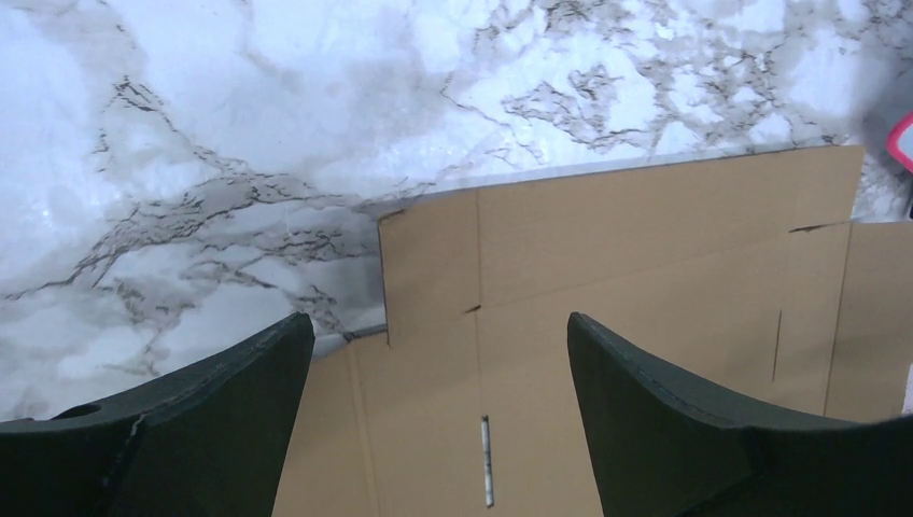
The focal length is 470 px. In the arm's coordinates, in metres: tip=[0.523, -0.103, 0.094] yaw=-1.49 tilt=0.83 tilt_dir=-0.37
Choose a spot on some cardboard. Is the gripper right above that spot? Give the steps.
Cardboard: at (708, 253)
Going straight down, the gripper lands at: (379, 287)
Gap right in the image: about 0.213 m
Gap up in the image: about 0.004 m
Image right, in the arm's axes = (cos(yaw), sin(yaw)) = (cos(-1.49), sin(-1.49)) = (0.081, -0.997)
Image up, in the arm's axes = (-sin(yaw), cos(yaw)) = (0.997, 0.081)
Move = gap right * image right + gap up * image up = 0.213 * (0.081, -0.997) + 0.004 * (0.997, 0.081) = (0.021, -0.212) m
Target = tip + move = (0.523, -0.103) + (0.021, -0.212) = (0.544, -0.315) m
Length of the move = sqrt(0.021^2 + (-0.212)^2) = 0.213 m
Lined up (within 0.02 m)? 0.213 >= 0.02, so no
